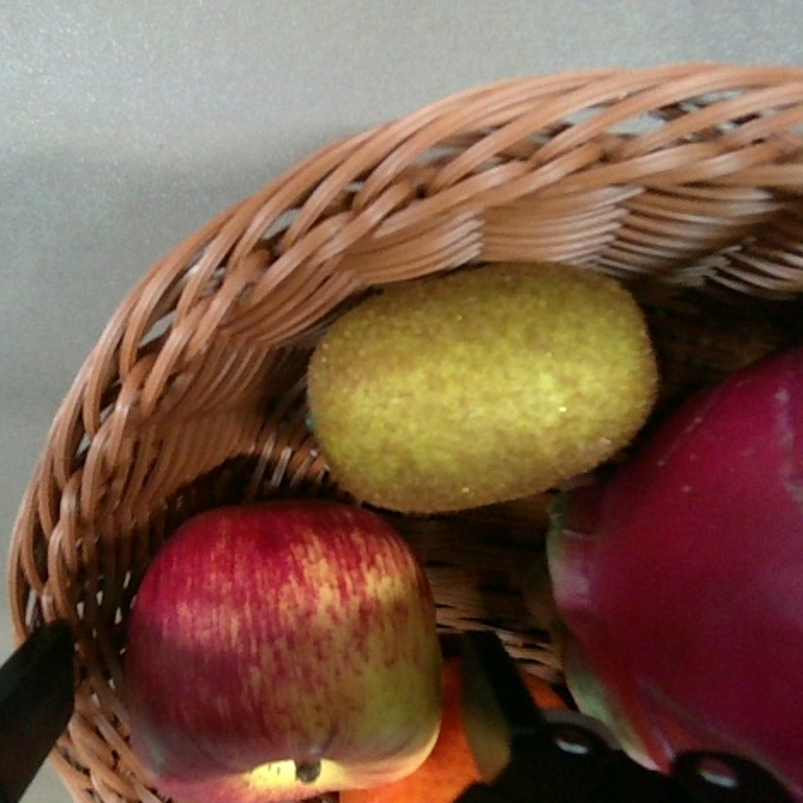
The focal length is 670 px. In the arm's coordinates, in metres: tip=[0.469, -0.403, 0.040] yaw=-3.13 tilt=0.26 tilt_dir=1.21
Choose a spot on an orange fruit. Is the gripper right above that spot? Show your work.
Orange fruit: at (418, 797)
Going straight down, the gripper lands at: (270, 669)
Error right in the image ≈ 0.036 m
Error up in the image ≈ -0.021 m
Image right, in the arm's axes = (cos(yaw), sin(yaw)) = (cos(-3.13), sin(-3.13)) = (-1.000, -0.012)
Image up, in the arm's axes = (-sin(yaw), cos(yaw)) = (0.012, -1.000)
Move = error right × image right + error up × image up = 0.036 × (-1.000, -0.012) + (-0.021) × (0.012, -1.000) = (-0.036, 0.021) m
Goal = tip + move = (0.469, -0.403) + (-0.036, 0.021) = (0.433, -0.382) m
Distance to move = √((-0.036)² + 0.021²) = 0.042 m
Lined up (within 0.02 m)? 0.042 ≥ 0.02, so no
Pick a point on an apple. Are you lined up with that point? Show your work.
Apple: at (285, 660)
Going straight down, the gripper lands at: (270, 669)
Error right in the image ≈ 0.009 m
Error up in the image ≈ 0.029 m
Image right, in the arm's axes = (cos(yaw), sin(yaw)) = (cos(-3.13), sin(-3.13)) = (-1.000, -0.012)
Image up, in the arm's axes = (-sin(yaw), cos(yaw)) = (0.012, -1.000)
Move = error right × image right + error up × image up = 0.009 × (-1.000, -0.012) + 0.029 × (0.012, -1.000) = (-0.009, -0.029) m
Goal = tip + move = (0.469, -0.403) + (-0.009, -0.029) = (0.460, -0.432) m
Distance to move = √((-0.009)² + (-0.029)²) = 0.030 m
Lined up (within 0.02 m)? 0.030 ≥ 0.02, so no
